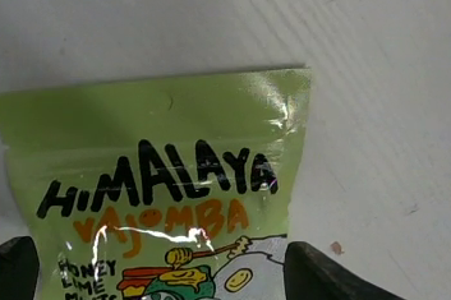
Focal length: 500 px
Query: find the forward offset of the small green-white square snack pouch from the fingertips along the tool axis
A: 0.2 in
B: 0.1 in
C: 0.7 in
D: 0.3 in
Result: C
